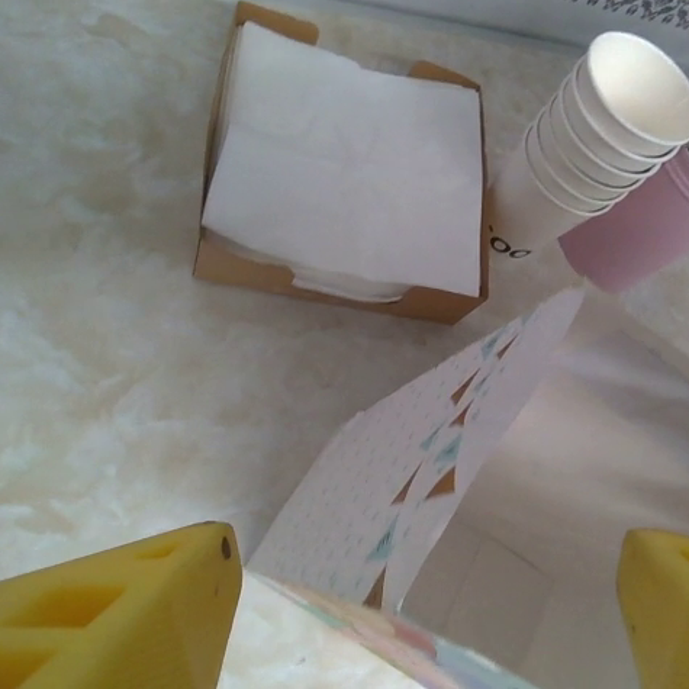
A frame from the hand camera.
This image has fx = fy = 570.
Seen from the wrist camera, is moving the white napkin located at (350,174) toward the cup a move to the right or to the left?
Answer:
right
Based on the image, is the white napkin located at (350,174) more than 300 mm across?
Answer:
no
